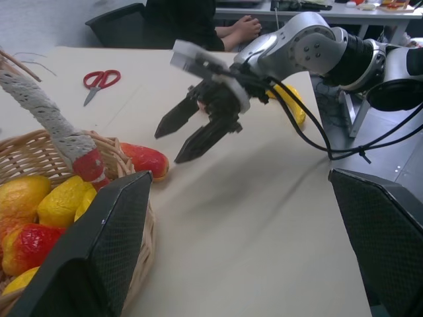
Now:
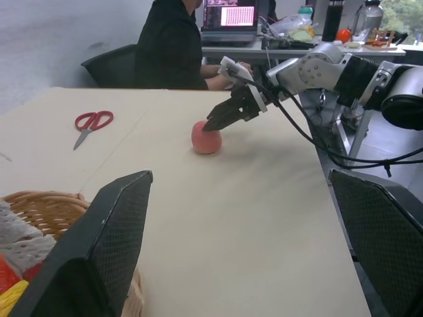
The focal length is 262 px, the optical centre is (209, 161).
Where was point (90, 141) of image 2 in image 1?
[99, 98]
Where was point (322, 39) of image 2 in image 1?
[335, 1]
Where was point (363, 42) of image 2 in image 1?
[378, 4]
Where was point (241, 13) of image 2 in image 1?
out of view
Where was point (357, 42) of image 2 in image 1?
[372, 4]
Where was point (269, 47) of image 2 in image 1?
[278, 8]
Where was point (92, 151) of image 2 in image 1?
[101, 107]
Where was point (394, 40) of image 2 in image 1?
[412, 2]
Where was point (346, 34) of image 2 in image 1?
out of view
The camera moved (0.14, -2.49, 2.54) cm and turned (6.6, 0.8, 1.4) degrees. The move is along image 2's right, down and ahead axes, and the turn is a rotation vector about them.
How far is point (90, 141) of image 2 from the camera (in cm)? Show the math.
Same point in image 1: (99, 98)
Lens distortion: small
Without the rotation = (99, 98) rotated by (-6.6, -0.8, -1.4) degrees = (96, 132)
Disparity in y = 132 - 141 = -9 px, too small to triangulate
Estimated depth ≈ 58.2 cm
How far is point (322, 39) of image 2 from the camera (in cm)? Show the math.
Same point in image 1: (335, 1)
Lens distortion: too large to triangulate
Estimated depth ≈ 124.5 cm
